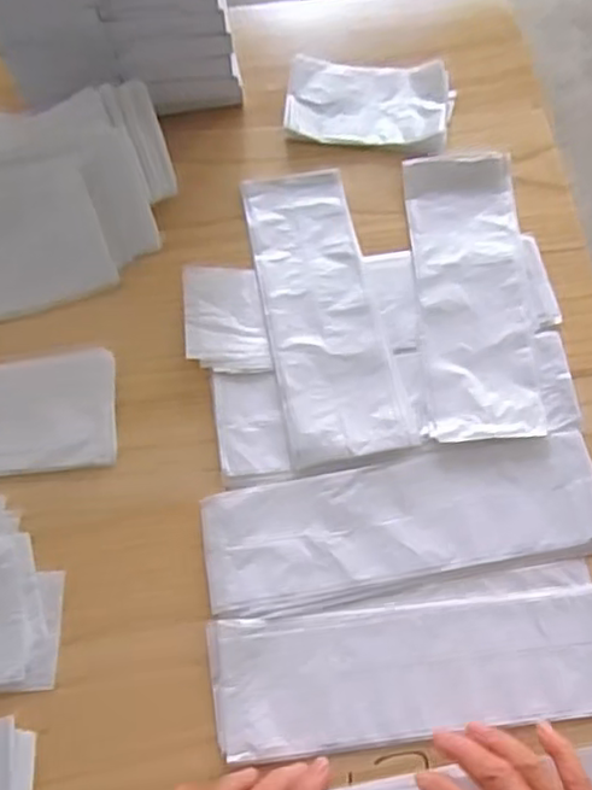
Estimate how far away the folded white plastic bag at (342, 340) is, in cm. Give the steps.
Edges: (301, 174), (357, 460)
Physical span ≈ 21.4 cm
Apparent span = √((357 − 301)² + (460 − 174)²) = 291 px
Focal length ≈ 780 px
Depth = focal length × physical span ÷ apparent span = 780 × 21.4 ÷ 291 = 57.4 cm
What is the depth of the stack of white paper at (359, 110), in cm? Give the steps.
Edges: (285, 101), (454, 108)
Physical span ≈ 13.8 cm
Apparent span = √((454 − 285)² + (108 − 101)²) = 169 px
Depth = focal length × physical span ÷ apparent span = 780 × 13.8 ÷ 169 = 63.7 cm
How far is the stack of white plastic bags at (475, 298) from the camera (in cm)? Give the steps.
Edges: (458, 156), (488, 439)
Physical span ≈ 21.1 cm
Apparent span = √((488 − 458)² + (439 − 156)²) = 285 px
Depth = focal length × physical span ÷ apparent span = 780 × 21.1 ÷ 285 = 57.7 cm
